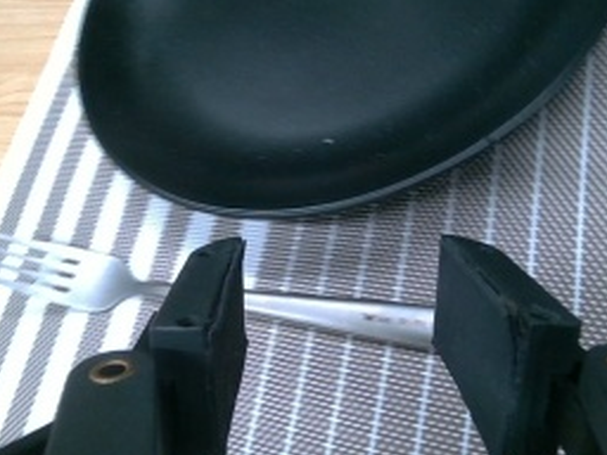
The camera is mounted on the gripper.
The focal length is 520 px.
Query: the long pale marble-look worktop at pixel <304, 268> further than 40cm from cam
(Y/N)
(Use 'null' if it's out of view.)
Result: null
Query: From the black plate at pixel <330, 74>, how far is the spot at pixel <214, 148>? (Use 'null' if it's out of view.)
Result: Approximately 5.3cm.
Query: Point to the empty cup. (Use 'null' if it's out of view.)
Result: null
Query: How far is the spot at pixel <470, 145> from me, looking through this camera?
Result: Approximately 14.8cm.
